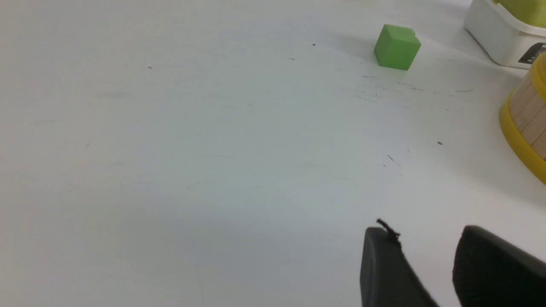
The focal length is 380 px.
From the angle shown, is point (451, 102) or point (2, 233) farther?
point (451, 102)

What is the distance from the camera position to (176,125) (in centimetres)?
29.3

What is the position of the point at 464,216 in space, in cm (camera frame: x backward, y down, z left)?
(-27.4, 4.1, -13.5)

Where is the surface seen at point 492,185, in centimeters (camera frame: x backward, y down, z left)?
(-30.6, 2.1, -17.3)

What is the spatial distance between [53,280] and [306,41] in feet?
1.113

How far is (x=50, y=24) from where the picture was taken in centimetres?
36.5

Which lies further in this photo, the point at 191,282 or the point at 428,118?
the point at 428,118

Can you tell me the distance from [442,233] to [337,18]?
33.0 centimetres

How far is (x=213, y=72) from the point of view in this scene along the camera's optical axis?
1.159ft

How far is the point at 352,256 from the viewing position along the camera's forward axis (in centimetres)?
23.4

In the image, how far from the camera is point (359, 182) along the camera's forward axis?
0.282 metres

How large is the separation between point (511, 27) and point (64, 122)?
45.5 cm

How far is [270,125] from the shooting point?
0.312 meters

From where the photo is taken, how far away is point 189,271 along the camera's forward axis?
8.25 inches

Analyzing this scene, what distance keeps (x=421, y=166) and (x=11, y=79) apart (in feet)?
1.072

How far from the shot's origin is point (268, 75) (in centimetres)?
36.6

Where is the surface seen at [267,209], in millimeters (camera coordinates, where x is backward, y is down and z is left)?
(-248, 33, 5)

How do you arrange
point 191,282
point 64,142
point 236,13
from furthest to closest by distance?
point 236,13, point 64,142, point 191,282

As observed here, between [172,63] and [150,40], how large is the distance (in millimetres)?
45

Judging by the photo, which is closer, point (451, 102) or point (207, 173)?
point (207, 173)

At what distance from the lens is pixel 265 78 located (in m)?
0.362

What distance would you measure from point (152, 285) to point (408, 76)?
333mm

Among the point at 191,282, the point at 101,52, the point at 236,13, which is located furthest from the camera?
the point at 236,13
